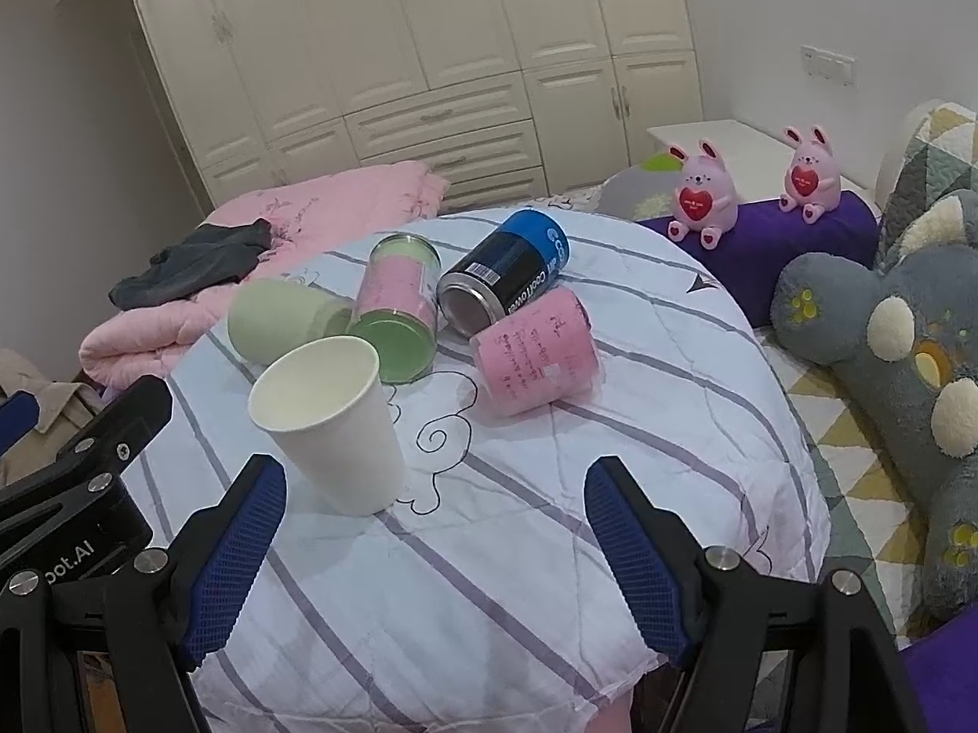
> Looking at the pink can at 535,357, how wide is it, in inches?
2.7 in, roughly.
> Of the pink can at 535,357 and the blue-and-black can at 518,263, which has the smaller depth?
The closer one is the pink can.
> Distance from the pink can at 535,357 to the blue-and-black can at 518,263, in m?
Around 0.113 m.
